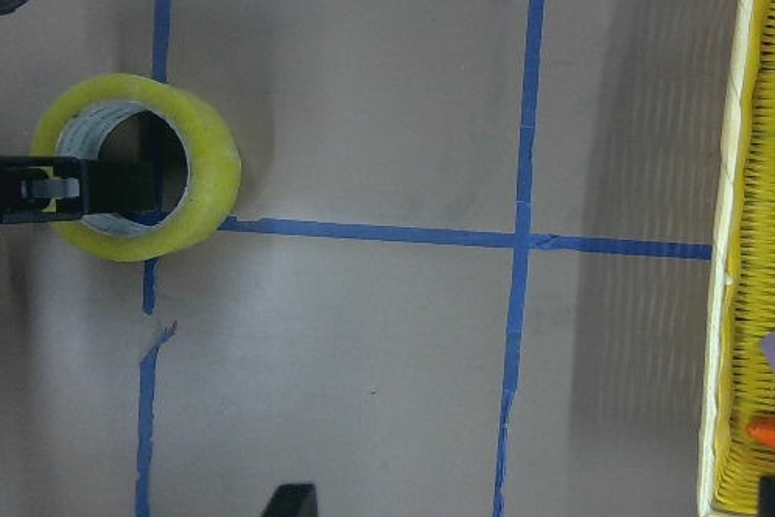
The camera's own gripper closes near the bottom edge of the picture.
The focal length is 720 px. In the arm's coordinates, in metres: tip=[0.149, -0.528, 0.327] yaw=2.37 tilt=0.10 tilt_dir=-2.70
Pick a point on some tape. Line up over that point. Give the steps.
Tape: pixel (87, 112)
Where the gripper would land: (485, 319)
Gap right in the image ≈ -0.232 m
Gap up in the image ≈ 0.134 m
Image right, in the arm's axes = (cos(yaw), sin(yaw)) = (cos(2.37), sin(2.37)) = (-0.717, 0.697)
Image up, in the arm's axes = (-sin(yaw), cos(yaw)) = (-0.697, -0.717)
Move = gap right × image right + gap up × image up = -0.232 × (-0.717, 0.697) + 0.134 × (-0.697, -0.717) = (0.073, -0.258) m
Target = tip + move = (0.149, -0.528) + (0.073, -0.258) = (0.222, -0.786) m
Length of the move = √(0.073² + (-0.258)²) = 0.268 m
Already lined up (within 0.02 m)? 0.268 ≥ 0.02, so no
